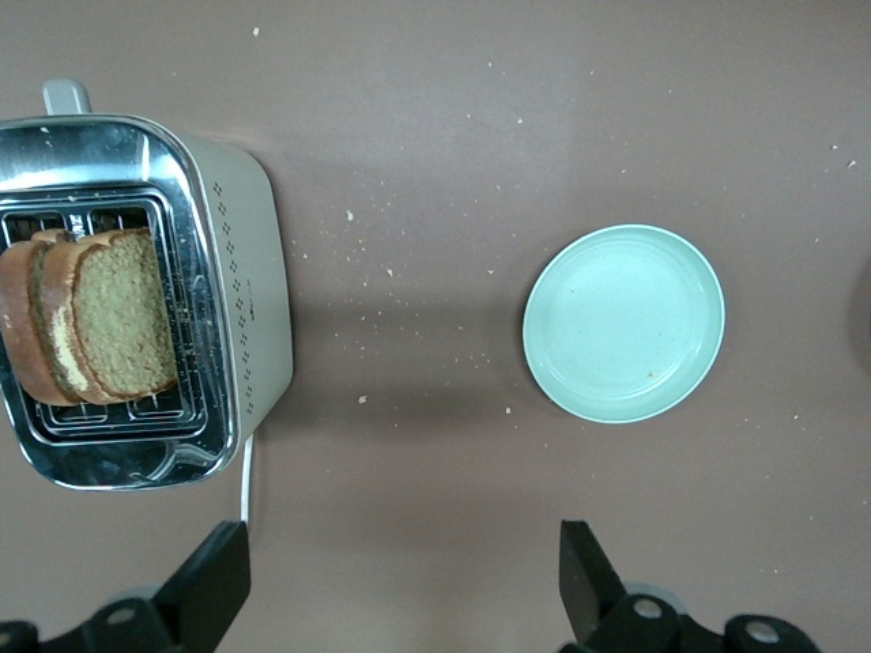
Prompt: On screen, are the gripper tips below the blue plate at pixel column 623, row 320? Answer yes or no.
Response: yes

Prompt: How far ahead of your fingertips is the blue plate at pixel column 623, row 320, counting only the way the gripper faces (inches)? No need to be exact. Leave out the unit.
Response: 15

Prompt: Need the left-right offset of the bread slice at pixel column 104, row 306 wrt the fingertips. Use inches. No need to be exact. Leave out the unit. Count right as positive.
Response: -7

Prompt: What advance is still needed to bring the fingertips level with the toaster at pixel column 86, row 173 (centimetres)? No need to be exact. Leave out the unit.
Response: 16

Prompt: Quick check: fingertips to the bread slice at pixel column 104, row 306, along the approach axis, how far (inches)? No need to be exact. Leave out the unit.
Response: 6

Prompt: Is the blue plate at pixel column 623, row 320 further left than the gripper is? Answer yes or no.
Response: no

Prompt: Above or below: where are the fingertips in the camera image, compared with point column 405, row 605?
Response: above

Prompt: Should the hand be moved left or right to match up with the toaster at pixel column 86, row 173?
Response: left

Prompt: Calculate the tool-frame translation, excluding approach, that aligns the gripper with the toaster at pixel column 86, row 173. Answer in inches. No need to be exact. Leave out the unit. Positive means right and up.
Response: (-8, 6)

